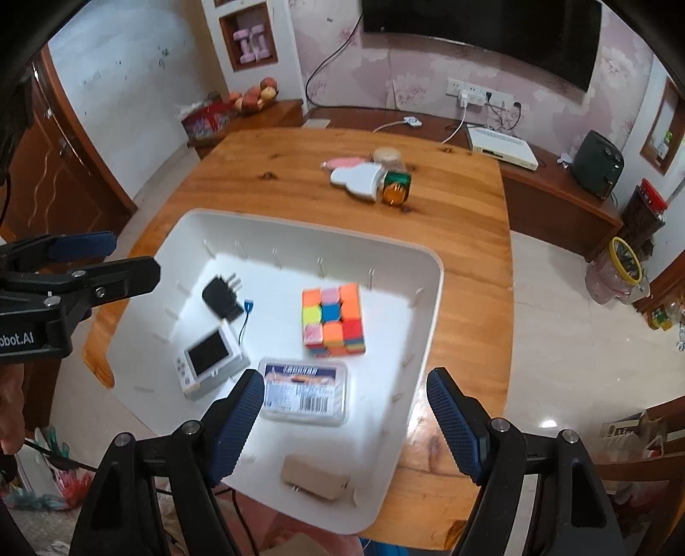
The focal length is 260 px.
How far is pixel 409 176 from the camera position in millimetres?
338

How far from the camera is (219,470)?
0.203 feet

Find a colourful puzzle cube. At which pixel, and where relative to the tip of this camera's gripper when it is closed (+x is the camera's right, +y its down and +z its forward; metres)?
(334,321), offset (-0.012, -0.020, 0.100)

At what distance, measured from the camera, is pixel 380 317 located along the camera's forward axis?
28.3 centimetres

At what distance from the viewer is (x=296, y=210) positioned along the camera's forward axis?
37.0 cm

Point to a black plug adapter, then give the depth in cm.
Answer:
(221,293), 28.8 cm

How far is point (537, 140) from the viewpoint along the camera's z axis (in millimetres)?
898

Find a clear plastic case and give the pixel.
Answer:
(304,391)

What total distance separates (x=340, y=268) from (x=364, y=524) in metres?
0.242

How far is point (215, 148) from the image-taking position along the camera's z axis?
50.7 cm

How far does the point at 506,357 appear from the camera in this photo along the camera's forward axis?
0.252 meters

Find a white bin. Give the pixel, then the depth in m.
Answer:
(428, 274), 0.233 m

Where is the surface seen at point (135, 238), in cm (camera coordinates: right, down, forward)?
(-144.9, -43.6, 135.3)

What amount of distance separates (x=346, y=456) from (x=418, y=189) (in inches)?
14.70

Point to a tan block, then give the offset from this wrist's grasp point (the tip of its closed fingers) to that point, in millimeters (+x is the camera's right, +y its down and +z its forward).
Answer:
(315, 475), offset (-27, 106, 53)

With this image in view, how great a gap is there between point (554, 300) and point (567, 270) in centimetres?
24.7

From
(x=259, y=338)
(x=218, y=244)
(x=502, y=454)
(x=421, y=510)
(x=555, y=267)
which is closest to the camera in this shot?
(x=502, y=454)

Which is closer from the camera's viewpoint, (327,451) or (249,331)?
(327,451)

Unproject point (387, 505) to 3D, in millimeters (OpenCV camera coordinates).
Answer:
(39, 195, 197)

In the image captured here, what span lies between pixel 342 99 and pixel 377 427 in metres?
1.457

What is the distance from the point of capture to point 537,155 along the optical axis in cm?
88.5
